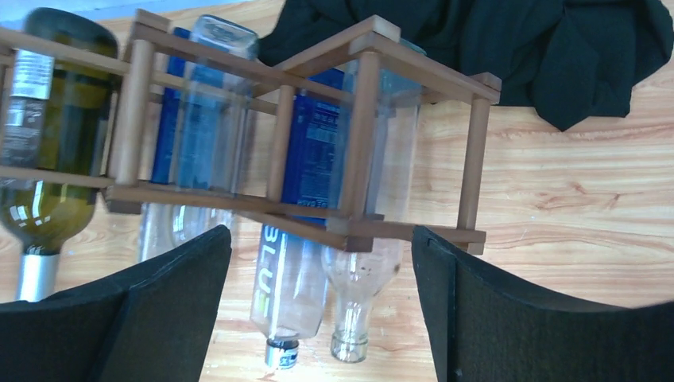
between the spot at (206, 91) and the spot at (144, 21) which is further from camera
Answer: spot at (206, 91)
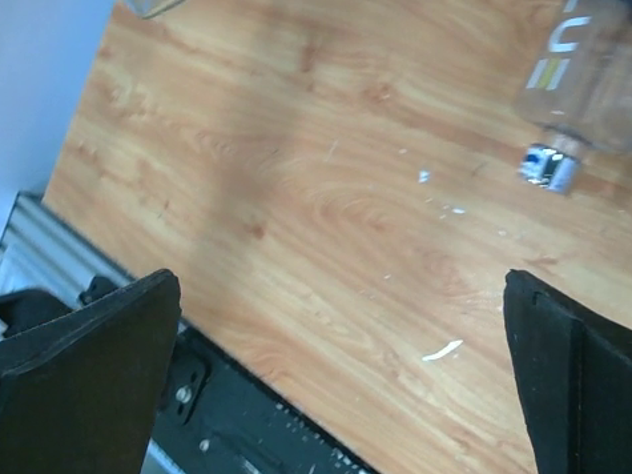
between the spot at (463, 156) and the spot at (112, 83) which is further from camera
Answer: spot at (112, 83)
